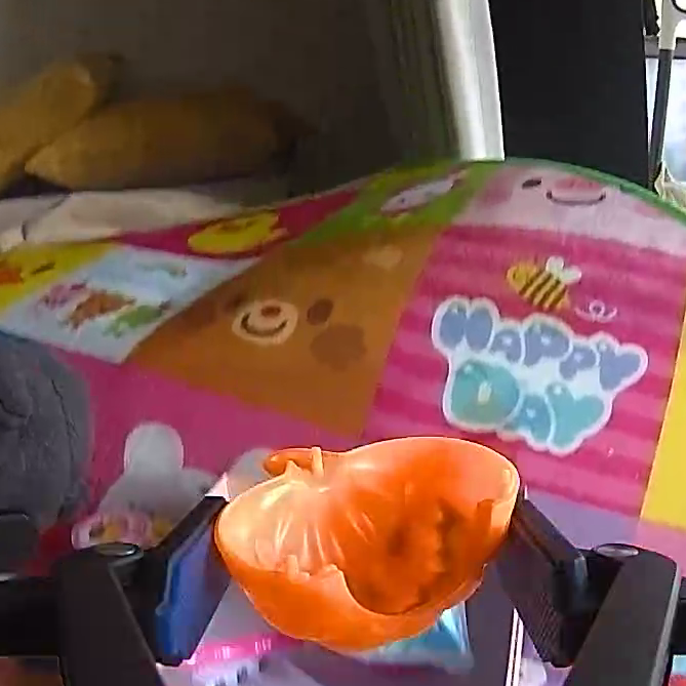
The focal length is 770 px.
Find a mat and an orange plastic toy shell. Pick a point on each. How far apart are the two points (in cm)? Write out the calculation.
Mat: pixel (453, 337), depth ≈ 52.5 cm
Orange plastic toy shell: pixel (370, 540), depth ≈ 12.4 cm
Difference in the image plane ≈ 6.8 cm
Depth difference = 52.5 - 12.4 = 40.1 cm
Straight-line distance = √(difference in the image plane² + depth difference²) = √(6.8² + 40.1²) = 40.7 cm
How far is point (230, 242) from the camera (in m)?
0.789
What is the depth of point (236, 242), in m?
0.786
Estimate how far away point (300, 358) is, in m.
0.533
